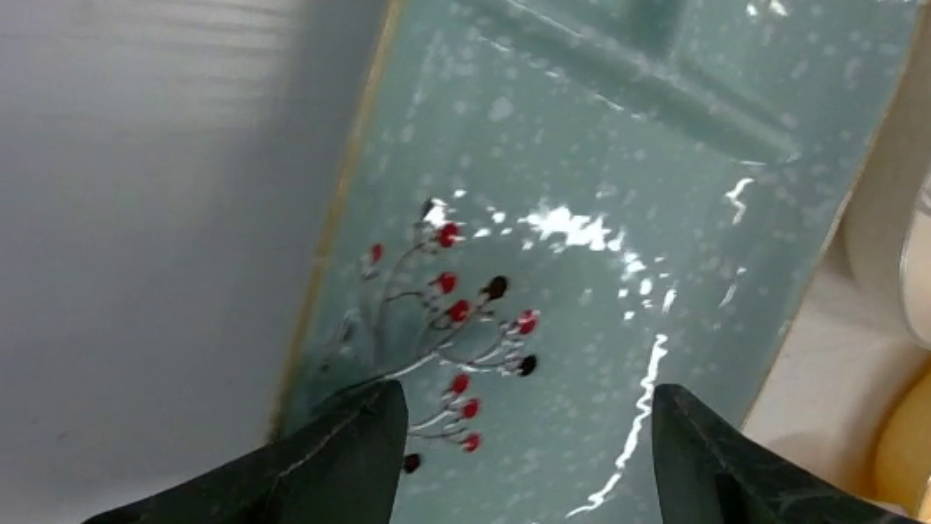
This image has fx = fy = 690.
Question: Along the gripper's axis, how far is the blue plate at (637, 90) ahead of the jaws?
1: 38 mm
2: 58 mm
3: 88 mm
Answer: 2

Question: Is the blue plate at (637, 90) to the gripper's left or to its right?
1: right
2: left
Answer: 1

